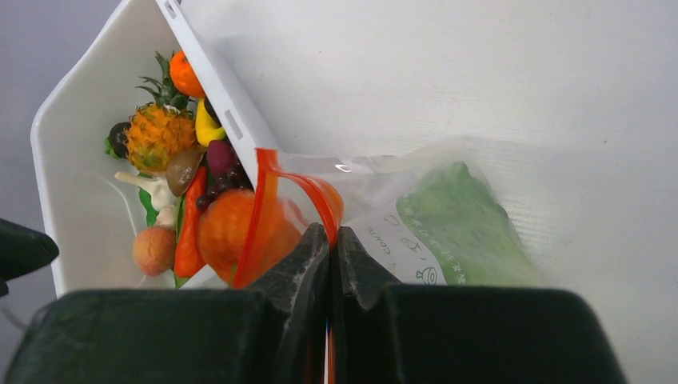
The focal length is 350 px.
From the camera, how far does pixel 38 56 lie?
58.2 cm

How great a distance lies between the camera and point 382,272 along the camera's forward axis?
94 mm

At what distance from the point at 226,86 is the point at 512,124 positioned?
0.294 m

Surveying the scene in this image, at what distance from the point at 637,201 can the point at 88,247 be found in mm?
619

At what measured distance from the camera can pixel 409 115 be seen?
1.315ft

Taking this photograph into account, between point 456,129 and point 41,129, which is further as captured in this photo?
point 41,129

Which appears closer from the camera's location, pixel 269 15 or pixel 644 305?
pixel 644 305

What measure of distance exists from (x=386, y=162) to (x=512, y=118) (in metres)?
0.137

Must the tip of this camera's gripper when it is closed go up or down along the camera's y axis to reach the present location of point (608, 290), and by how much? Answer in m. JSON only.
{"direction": "down", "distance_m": 0.066}

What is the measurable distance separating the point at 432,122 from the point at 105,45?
18.60 inches

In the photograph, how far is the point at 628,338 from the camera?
27.5cm

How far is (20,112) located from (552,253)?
0.805 m

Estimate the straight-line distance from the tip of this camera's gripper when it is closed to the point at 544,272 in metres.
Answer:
0.256

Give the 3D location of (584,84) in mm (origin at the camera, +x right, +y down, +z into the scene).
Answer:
(236, -101, 324)

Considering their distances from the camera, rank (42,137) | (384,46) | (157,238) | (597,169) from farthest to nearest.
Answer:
(42,137) → (157,238) → (384,46) → (597,169)

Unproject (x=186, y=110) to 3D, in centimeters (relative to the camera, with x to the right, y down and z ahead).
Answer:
(-23.1, -12.4, 53.0)

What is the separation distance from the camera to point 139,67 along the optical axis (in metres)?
0.534

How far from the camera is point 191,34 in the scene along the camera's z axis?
380mm

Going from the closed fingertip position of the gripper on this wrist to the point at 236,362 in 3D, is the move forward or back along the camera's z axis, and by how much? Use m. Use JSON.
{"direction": "back", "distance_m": 0.115}

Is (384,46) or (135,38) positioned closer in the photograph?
(384,46)

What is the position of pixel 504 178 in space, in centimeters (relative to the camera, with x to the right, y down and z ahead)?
(16.7, -1.2, 34.1)

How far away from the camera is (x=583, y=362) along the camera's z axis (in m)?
0.030

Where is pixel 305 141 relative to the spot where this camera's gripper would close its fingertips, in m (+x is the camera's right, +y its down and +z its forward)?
(-0.039, -0.084, 0.313)

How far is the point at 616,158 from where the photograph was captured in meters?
0.301

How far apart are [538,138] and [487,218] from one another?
0.092 metres

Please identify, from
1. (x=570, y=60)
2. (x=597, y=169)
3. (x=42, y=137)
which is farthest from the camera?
(x=42, y=137)

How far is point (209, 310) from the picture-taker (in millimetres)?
33
